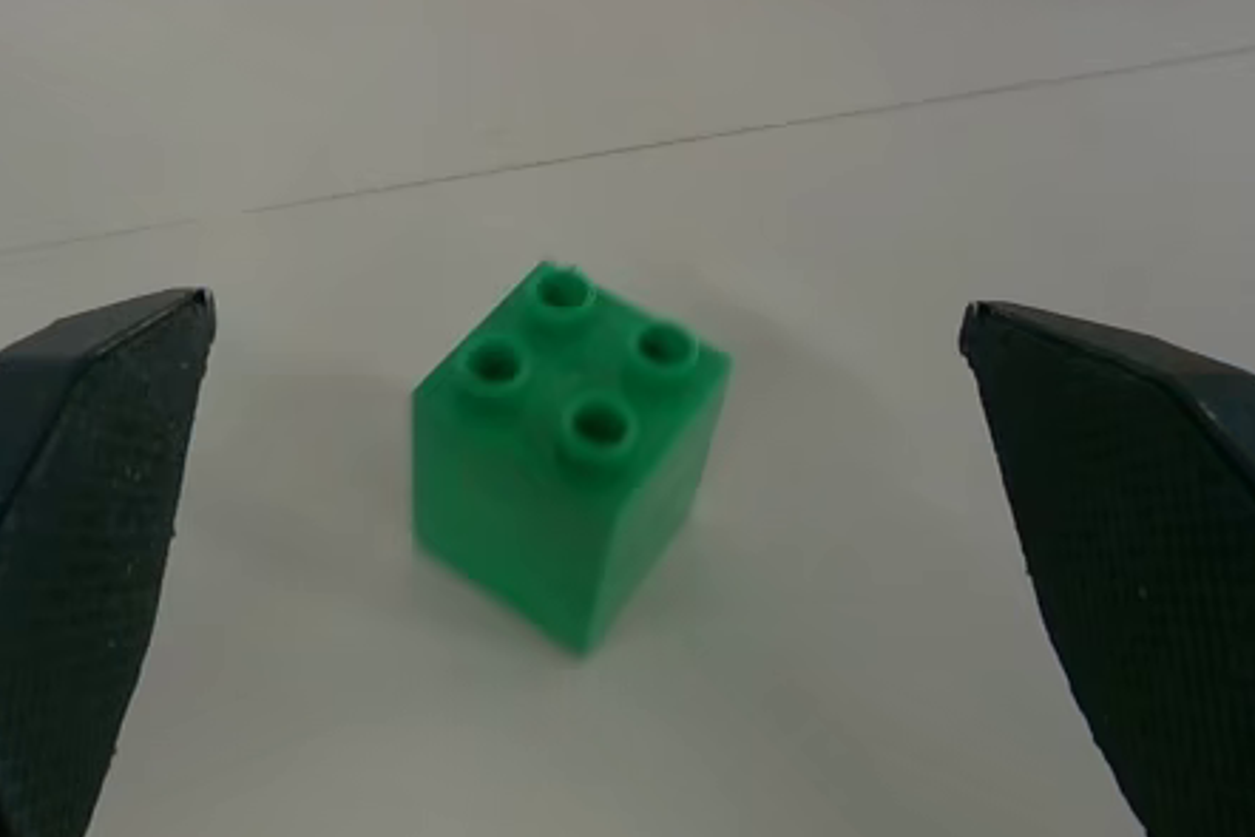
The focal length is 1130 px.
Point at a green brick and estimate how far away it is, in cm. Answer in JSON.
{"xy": [572, 483], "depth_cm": 14.5}
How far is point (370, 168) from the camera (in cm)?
24.1
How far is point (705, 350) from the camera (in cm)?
15.8
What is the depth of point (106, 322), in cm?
8.6
